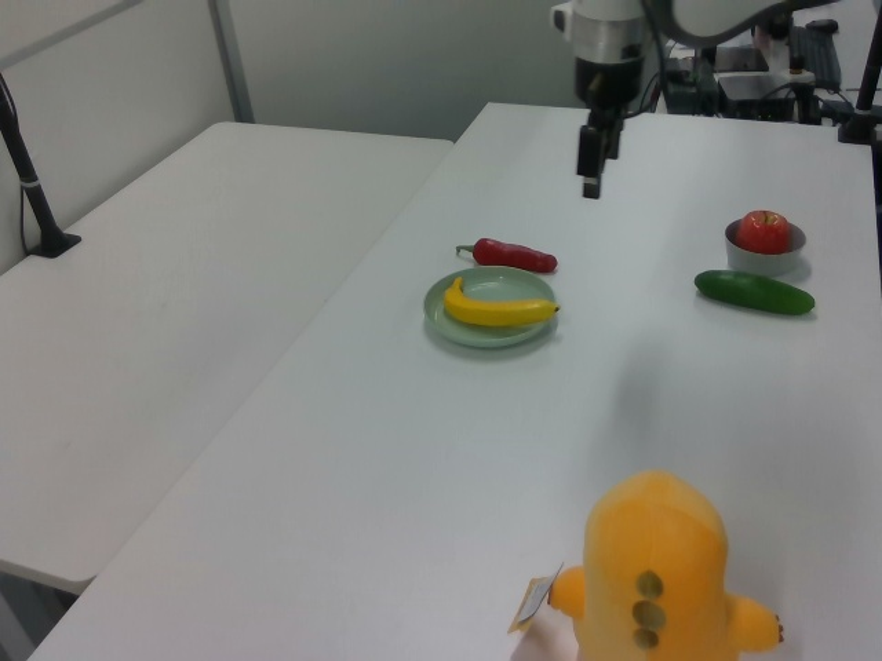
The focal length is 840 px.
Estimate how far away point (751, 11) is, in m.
0.770
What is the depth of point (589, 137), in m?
0.951
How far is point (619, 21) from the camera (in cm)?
88.0
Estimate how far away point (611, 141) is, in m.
0.983
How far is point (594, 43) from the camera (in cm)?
90.1
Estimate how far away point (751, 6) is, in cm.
76.5
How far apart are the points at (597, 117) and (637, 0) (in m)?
0.138
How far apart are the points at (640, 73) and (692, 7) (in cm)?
18.0
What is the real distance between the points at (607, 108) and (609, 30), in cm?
9.4
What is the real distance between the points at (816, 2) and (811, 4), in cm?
0.5
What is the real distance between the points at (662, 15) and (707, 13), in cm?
4.3
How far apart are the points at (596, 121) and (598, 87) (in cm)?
4.1
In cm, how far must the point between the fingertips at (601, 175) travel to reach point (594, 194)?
5.6
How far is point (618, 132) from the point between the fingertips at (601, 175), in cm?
5.8
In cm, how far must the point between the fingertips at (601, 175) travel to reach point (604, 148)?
7.7
